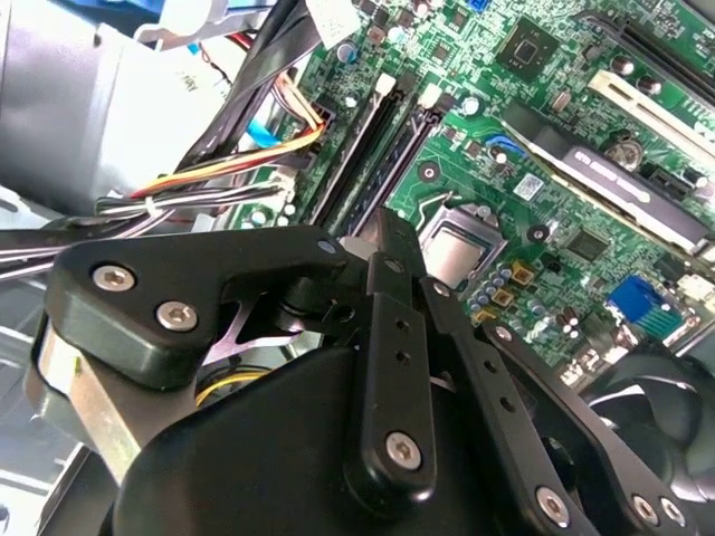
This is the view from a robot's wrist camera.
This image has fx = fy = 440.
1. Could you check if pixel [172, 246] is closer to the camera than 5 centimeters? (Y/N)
N
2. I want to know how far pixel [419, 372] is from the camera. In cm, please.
8.4 centimeters
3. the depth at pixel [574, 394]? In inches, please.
4.3 inches
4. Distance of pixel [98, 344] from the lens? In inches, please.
2.8 inches
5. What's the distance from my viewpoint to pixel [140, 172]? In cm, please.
25.7 centimeters
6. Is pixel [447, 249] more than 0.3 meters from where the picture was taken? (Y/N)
N
